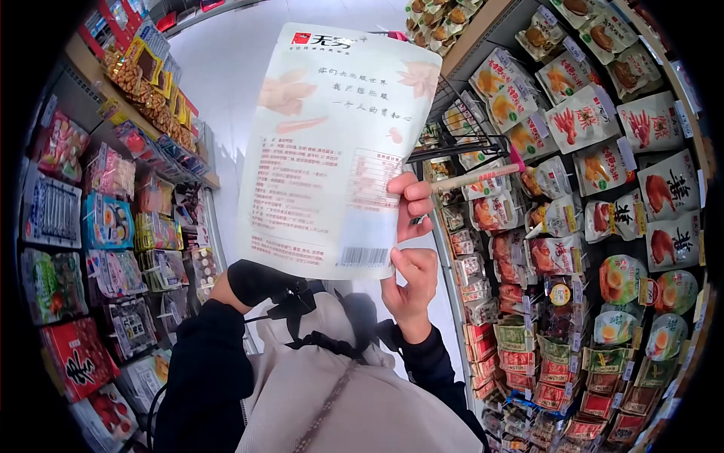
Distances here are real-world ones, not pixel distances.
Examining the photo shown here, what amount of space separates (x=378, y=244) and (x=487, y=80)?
1.01 metres

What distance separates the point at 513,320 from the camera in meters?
0.97

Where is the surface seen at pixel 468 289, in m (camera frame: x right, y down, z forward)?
(0.631, 0.368, 1.341)

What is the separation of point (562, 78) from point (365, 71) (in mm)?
896

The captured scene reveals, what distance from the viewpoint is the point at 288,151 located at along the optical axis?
0.19m

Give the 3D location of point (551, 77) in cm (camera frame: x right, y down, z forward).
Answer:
(69.9, -59.0, 52.1)

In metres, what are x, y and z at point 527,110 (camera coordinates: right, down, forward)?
(0.605, -0.464, 0.645)

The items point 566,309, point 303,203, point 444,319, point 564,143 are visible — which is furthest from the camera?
point 444,319

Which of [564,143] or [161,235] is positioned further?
[161,235]

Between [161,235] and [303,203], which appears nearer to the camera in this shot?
[303,203]

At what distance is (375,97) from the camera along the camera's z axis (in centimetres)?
18.4

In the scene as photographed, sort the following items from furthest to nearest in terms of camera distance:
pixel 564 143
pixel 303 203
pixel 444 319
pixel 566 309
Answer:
1. pixel 444 319
2. pixel 566 309
3. pixel 564 143
4. pixel 303 203

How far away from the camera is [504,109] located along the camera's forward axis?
2.450 ft

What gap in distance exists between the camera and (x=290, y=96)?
0.583 ft

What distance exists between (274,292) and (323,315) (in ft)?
0.64

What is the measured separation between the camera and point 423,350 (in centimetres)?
31.2

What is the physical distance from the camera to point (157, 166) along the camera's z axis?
1.915ft

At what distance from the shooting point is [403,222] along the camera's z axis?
24.2cm

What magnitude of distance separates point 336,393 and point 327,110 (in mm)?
298

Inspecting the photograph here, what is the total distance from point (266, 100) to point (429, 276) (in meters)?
0.24

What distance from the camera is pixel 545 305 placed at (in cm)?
90.6

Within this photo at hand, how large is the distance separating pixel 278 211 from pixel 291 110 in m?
0.09
